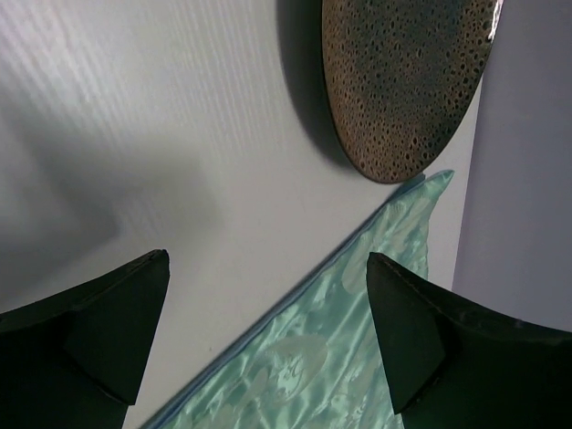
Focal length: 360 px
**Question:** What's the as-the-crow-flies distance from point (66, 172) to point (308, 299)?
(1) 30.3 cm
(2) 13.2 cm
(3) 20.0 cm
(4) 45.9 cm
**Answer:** (3) 20.0 cm

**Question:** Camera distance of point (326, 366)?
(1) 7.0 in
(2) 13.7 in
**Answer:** (2) 13.7 in

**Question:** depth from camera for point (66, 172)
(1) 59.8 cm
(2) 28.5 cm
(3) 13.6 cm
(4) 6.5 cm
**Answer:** (3) 13.6 cm

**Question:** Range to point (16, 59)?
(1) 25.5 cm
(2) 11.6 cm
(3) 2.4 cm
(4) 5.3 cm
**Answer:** (2) 11.6 cm

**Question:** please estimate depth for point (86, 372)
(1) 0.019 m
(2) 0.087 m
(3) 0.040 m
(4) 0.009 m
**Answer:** (2) 0.087 m

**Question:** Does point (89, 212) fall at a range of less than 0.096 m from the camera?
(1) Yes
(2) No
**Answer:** (2) No

